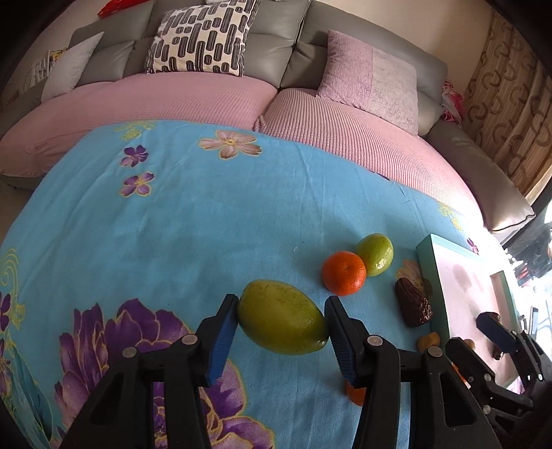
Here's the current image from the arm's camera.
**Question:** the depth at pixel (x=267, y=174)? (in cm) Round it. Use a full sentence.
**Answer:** From where the picture was taken, pixel (x=267, y=174) is about 25cm away.

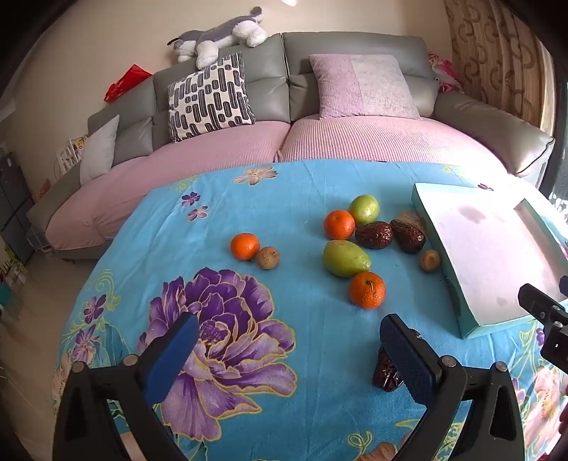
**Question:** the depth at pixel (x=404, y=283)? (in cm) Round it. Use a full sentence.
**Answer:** From where the picture was taken, pixel (x=404, y=283) is about 21cm away.

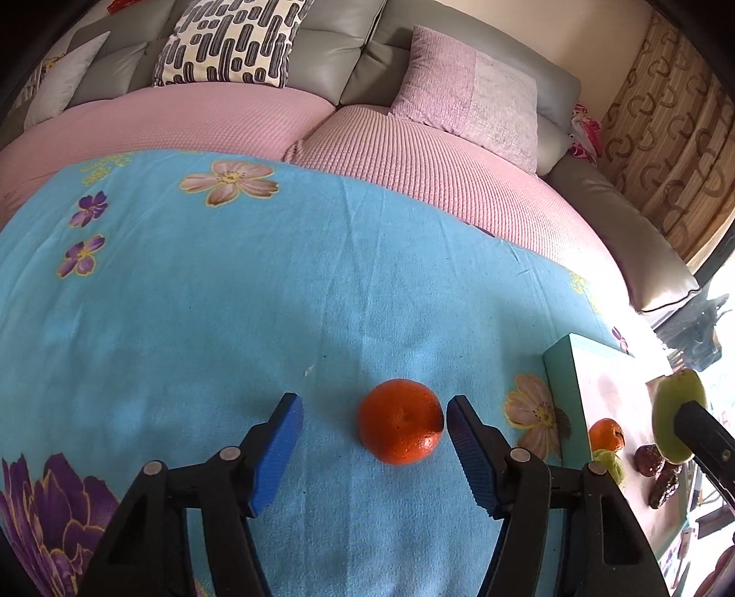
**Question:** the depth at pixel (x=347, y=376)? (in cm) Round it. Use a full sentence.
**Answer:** From where the picture was taken, pixel (x=347, y=376) is about 14cm away.

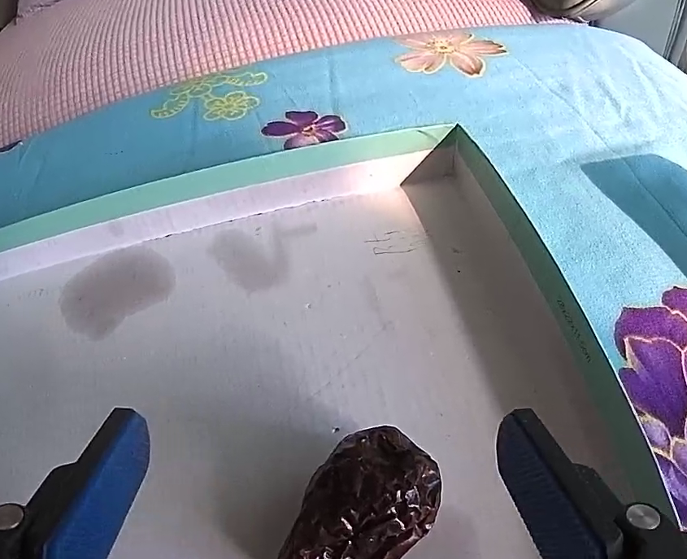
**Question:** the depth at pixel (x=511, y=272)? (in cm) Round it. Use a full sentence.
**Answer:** From where the picture was taken, pixel (x=511, y=272) is about 20cm away.

